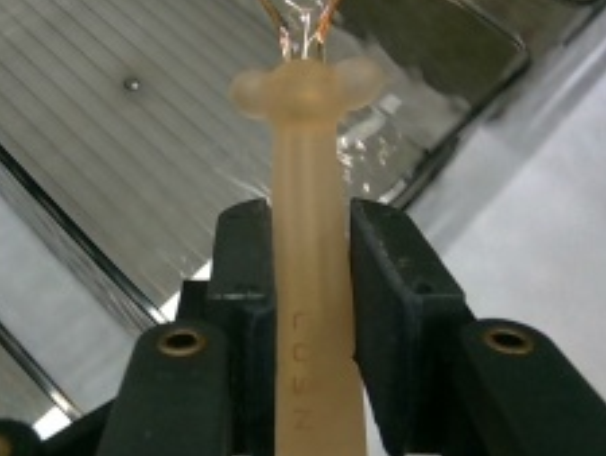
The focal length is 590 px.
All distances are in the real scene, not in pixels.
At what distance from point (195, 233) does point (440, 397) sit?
0.168 m

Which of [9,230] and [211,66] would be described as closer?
[9,230]

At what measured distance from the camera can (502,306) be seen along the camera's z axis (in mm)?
243

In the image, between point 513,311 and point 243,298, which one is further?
point 513,311

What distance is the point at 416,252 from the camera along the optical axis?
85 mm

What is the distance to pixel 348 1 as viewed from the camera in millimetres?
240

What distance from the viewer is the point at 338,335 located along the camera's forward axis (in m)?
0.089

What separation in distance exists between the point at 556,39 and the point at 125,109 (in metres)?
0.180

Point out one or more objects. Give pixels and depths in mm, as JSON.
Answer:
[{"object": "translucent plastic spoon", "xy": [308, 290], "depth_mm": 89}]

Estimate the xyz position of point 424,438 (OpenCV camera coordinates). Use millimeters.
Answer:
(16, 27, 78)

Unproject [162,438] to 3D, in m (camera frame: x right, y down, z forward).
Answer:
(-0.013, 0.020, 0.055)

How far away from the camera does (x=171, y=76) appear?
0.870 feet

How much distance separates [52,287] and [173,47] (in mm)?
128

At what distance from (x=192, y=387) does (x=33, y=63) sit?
24.2 centimetres

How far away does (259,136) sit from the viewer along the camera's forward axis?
10.19 inches

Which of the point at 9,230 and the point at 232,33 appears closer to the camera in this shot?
the point at 9,230

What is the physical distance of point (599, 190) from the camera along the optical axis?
0.277 meters

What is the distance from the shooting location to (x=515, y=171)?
27.5 centimetres
